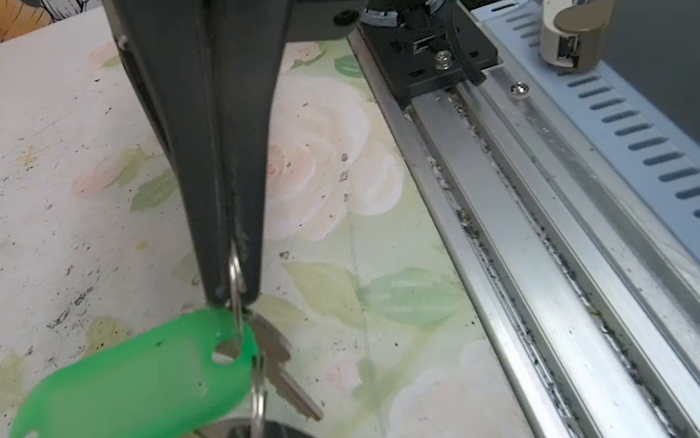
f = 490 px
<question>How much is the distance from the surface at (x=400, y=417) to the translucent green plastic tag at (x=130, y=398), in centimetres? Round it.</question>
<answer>The distance is about 15 centimetres.</answer>
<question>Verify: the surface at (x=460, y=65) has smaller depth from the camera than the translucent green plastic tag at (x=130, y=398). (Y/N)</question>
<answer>N</answer>
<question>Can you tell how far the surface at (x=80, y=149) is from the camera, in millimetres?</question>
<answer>367 millimetres from the camera.</answer>
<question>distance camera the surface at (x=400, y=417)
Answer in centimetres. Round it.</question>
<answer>Around 22 centimetres.</answer>
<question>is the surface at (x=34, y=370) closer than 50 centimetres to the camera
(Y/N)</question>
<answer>Y</answer>
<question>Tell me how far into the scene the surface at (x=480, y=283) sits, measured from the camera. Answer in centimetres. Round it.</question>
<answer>Approximately 25 centimetres.</answer>
